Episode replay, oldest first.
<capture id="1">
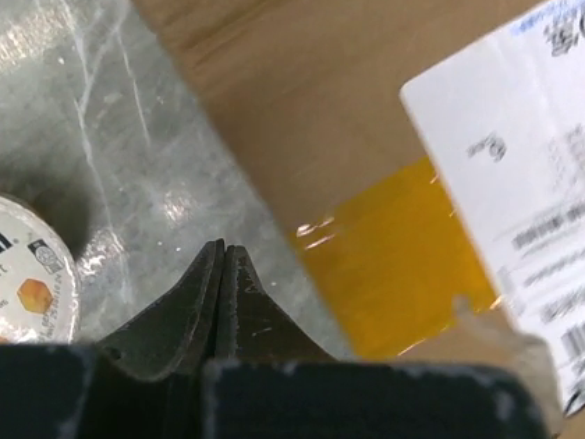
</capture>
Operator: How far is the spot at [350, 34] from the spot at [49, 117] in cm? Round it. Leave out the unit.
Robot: 18
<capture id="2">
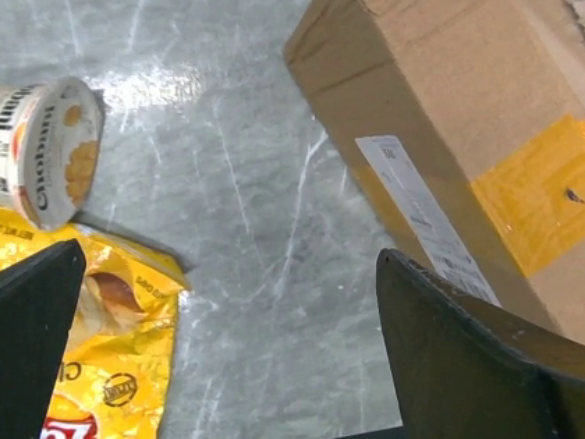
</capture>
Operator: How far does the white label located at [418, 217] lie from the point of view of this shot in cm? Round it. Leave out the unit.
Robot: 31
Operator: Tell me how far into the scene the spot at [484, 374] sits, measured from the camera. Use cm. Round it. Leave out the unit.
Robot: 9
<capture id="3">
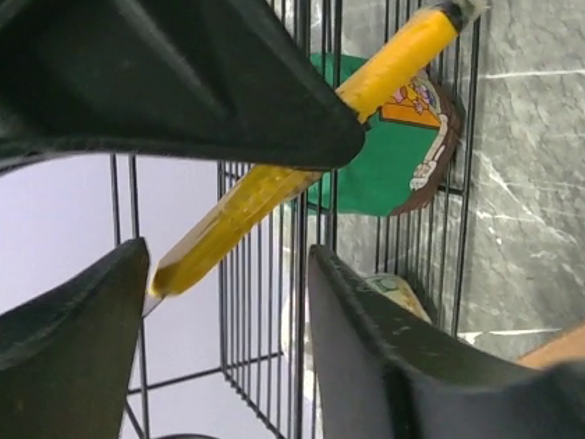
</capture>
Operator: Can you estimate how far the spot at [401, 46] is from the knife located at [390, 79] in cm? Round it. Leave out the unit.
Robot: 1
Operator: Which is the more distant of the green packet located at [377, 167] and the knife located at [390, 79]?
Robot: green packet
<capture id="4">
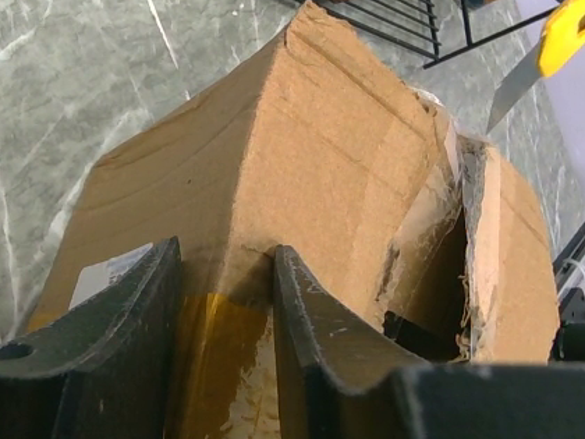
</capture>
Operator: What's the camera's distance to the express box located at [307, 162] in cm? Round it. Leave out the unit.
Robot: 16
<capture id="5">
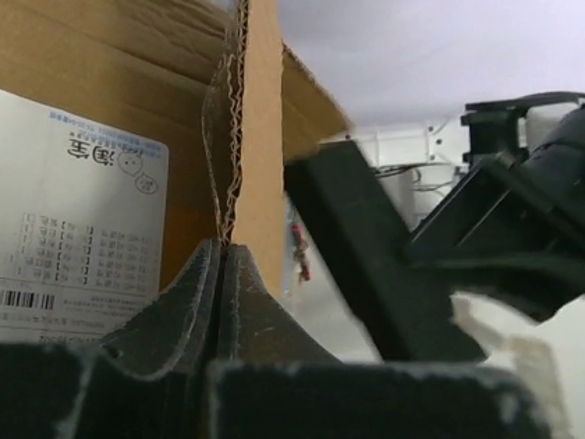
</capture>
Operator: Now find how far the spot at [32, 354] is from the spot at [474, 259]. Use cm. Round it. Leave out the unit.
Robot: 31
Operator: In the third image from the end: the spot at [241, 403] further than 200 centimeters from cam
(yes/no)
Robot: No
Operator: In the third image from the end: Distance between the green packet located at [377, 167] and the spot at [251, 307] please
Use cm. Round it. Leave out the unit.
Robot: 36
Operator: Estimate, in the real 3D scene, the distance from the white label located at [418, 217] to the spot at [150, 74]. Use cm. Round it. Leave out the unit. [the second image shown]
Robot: 20
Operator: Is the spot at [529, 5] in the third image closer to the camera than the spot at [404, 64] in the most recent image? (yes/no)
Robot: Yes
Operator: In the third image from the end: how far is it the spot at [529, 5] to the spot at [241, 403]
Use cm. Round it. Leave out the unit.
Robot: 52
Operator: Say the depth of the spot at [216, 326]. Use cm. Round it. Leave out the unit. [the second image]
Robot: 40
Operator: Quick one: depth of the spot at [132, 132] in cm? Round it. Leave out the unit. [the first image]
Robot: 27
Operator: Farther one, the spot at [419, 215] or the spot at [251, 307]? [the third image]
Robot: spot at [251, 307]
